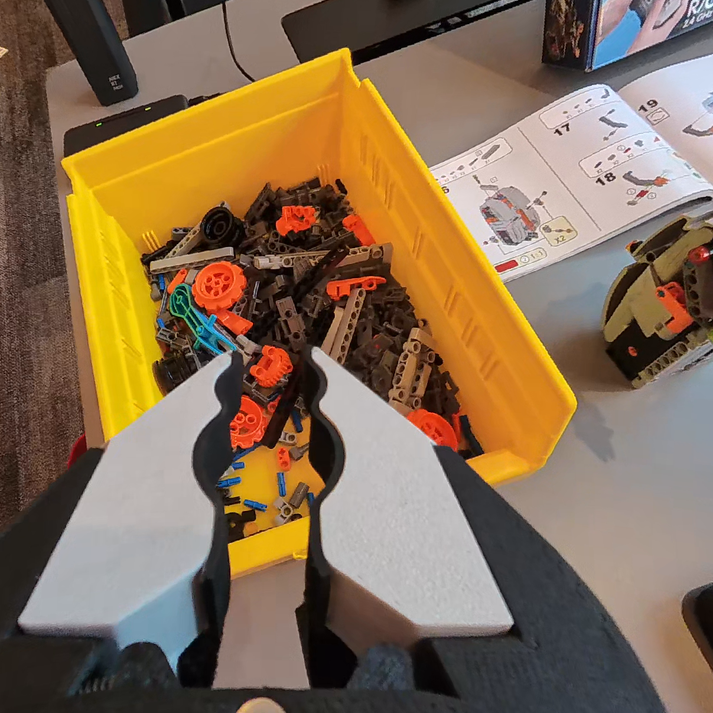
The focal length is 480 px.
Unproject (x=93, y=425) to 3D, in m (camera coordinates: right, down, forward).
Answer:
(-0.203, 0.053, 0.330)

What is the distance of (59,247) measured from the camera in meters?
1.329

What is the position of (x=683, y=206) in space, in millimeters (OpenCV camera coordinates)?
(228, -104, 406)

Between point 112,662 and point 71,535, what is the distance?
0.022 metres

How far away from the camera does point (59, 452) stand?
104.0 centimetres

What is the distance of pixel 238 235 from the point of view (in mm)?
383

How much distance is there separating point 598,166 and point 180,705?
440mm

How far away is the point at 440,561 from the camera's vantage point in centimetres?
7.3

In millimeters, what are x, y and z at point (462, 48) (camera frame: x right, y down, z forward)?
(89, -284, 499)

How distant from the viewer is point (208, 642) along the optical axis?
10.34 inches

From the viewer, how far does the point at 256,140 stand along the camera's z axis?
1.189 feet

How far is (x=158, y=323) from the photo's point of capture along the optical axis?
34.8 cm

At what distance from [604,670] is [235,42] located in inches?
24.31

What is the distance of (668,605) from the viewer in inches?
11.10

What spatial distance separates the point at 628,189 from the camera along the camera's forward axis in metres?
0.392
